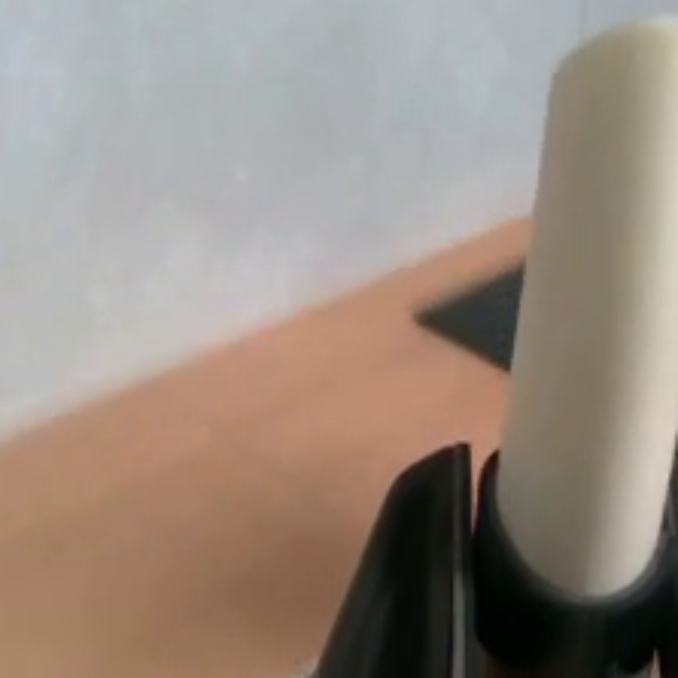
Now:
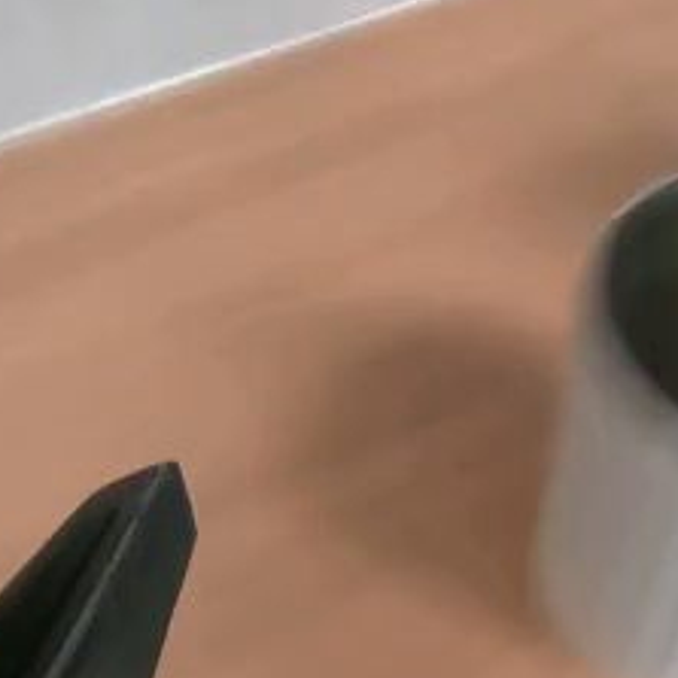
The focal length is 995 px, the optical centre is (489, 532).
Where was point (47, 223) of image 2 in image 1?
out of view
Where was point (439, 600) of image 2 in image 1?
out of view
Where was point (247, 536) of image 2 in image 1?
out of view
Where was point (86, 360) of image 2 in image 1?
out of view
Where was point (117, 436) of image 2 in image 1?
out of view
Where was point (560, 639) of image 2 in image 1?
out of view
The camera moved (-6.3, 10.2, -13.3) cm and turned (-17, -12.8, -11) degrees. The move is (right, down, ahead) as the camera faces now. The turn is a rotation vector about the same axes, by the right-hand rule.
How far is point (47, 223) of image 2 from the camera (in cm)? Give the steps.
Same point in image 1: out of view, so can't triangulate
Depth ≈ 62.6 cm
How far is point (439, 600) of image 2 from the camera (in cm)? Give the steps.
Same point in image 1: out of view, so can't triangulate
Depth ≈ 50.1 cm
